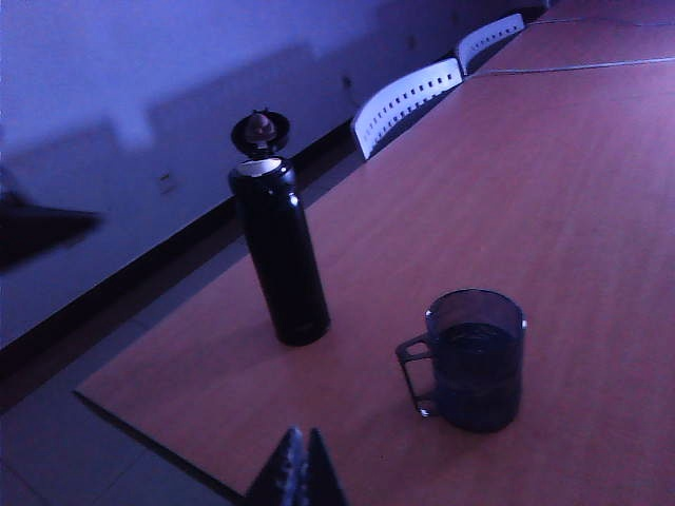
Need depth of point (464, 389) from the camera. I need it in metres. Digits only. 0.39
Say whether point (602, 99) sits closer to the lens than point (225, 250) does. Yes
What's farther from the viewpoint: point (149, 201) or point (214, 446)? point (149, 201)
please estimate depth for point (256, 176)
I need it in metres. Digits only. 0.44
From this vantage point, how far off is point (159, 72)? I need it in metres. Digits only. 1.99
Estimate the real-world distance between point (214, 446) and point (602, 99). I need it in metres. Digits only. 0.99
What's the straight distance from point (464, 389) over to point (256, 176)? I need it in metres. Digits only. 0.26
